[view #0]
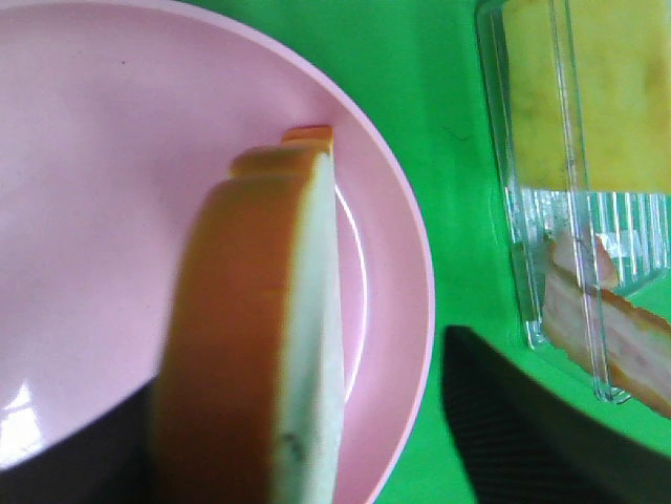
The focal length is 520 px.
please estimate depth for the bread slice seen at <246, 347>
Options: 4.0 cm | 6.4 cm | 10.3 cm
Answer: 6.4 cm
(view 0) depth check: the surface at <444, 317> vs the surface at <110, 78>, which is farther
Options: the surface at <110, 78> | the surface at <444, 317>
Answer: the surface at <444, 317>
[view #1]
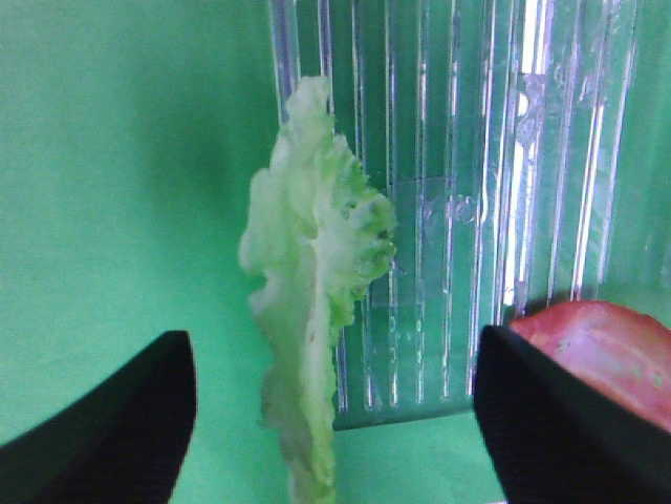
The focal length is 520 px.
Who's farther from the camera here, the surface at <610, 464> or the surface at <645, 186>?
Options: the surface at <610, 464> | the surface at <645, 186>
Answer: the surface at <645, 186>
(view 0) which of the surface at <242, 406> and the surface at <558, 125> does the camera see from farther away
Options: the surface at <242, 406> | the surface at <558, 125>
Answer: the surface at <558, 125>
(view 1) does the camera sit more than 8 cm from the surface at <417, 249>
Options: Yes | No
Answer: Yes
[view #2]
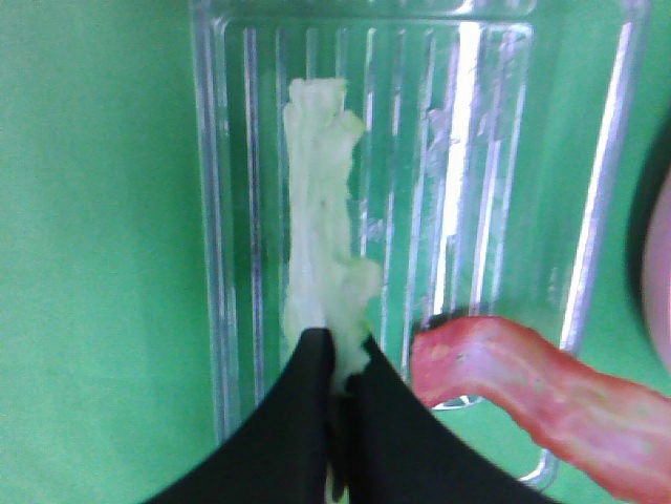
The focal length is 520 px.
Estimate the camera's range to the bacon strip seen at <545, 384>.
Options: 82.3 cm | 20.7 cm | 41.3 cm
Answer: 20.7 cm
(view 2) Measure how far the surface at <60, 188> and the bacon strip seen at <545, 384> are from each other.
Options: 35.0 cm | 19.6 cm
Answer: 19.6 cm
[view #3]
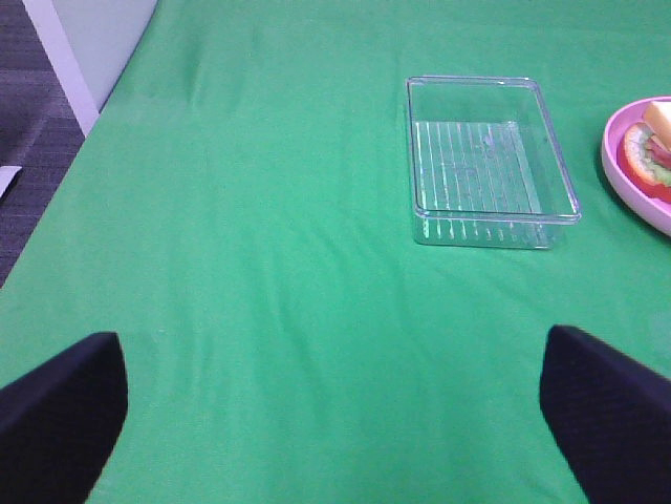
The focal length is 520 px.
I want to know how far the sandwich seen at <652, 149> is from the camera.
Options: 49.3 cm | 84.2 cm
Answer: 49.3 cm
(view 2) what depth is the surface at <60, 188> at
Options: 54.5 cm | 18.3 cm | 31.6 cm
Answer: 18.3 cm
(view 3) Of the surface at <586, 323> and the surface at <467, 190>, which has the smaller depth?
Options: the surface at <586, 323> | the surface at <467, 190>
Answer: the surface at <586, 323>
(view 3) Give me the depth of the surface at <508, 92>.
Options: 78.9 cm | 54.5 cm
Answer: 54.5 cm
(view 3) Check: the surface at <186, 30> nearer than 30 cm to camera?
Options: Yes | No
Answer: No
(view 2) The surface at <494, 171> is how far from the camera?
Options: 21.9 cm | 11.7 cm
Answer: 21.9 cm
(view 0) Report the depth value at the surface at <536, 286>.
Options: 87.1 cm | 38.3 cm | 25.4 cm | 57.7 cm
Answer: 25.4 cm
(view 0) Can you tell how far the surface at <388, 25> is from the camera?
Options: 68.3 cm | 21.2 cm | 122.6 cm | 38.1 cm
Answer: 21.2 cm
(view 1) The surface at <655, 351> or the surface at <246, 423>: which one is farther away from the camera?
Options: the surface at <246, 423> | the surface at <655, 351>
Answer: the surface at <246, 423>
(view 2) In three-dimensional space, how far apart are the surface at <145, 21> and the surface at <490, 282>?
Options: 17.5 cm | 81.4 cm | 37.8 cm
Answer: 17.5 cm
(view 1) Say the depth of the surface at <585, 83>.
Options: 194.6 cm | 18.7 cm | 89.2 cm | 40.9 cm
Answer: 18.7 cm
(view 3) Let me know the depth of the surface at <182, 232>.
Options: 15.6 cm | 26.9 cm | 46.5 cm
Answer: 46.5 cm
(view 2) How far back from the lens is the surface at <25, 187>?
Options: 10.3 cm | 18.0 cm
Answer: 18.0 cm
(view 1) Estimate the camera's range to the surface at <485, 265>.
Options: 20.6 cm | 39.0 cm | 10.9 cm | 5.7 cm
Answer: 20.6 cm
